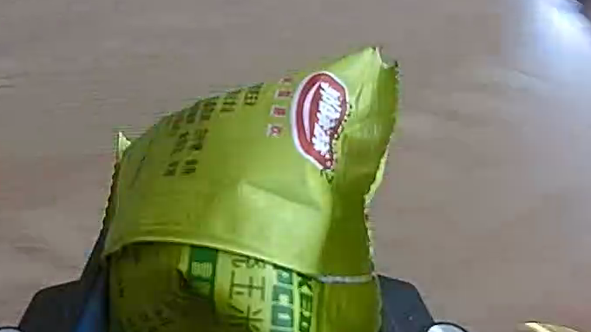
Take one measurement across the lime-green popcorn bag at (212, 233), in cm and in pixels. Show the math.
Actual size ≈ 5.0 cm
Endpoints: (107, 225), (369, 245)
Size in pixels = √((369 - 107)² + (245 - 225)²) = 263 px
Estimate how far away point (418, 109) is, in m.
0.329
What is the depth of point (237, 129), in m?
0.102
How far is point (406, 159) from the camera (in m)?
0.302
